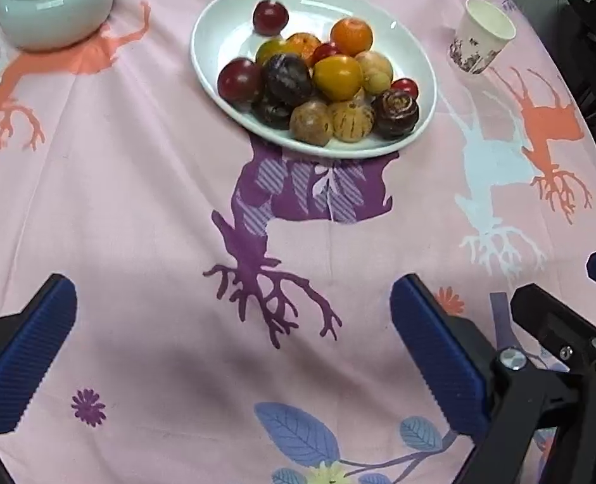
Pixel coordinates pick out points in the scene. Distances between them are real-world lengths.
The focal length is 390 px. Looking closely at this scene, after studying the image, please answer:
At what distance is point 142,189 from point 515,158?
39.2cm

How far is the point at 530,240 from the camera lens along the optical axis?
0.357 m

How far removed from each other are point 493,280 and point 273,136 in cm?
24.1

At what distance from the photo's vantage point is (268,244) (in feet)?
0.988

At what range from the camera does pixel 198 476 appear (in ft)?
0.748

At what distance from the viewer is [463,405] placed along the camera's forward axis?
81 millimetres

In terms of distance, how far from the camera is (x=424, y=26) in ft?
1.457

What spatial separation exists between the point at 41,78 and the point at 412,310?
1.266 ft

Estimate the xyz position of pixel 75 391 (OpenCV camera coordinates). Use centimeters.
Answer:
(-14.6, 11.3, 22.6)

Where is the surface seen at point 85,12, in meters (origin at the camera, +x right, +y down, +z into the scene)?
(-0.212, -0.227, 0.299)

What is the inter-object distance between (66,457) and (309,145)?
0.981ft

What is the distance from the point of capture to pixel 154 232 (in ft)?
0.922

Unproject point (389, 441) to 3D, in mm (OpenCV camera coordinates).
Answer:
(74, 154, 265)

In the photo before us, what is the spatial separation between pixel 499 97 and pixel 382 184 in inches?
9.16

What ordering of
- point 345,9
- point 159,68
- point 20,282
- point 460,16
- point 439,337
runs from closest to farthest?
point 439,337, point 20,282, point 159,68, point 345,9, point 460,16

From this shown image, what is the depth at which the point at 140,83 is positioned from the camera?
0.323m

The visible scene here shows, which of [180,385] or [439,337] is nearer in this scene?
[439,337]

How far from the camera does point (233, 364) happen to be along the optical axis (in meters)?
0.264

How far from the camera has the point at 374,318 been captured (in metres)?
0.298

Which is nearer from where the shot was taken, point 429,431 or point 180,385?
point 180,385

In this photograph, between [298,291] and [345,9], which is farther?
[345,9]

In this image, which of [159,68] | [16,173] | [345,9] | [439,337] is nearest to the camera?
[439,337]

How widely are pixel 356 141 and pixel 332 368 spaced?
0.191 m
